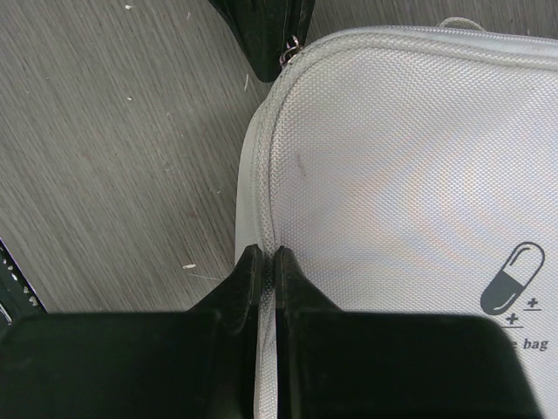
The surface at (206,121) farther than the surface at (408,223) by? Looks like 60mm.
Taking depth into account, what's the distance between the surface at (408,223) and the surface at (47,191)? I'd say 205mm.
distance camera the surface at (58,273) It's 217mm away.
